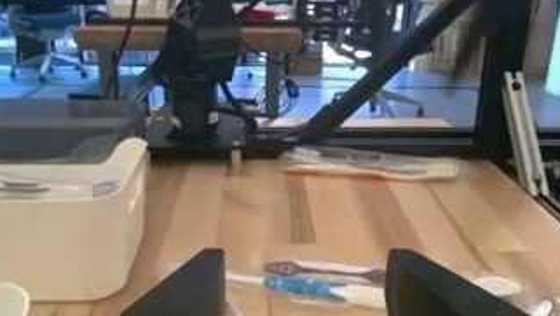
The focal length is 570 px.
depth reading for the spot at pixel (416, 285): 90 millimeters
depth reading for the spot at pixel (136, 292): 405 millimeters
depth reading for the spot at pixel (222, 79): 658 millimeters
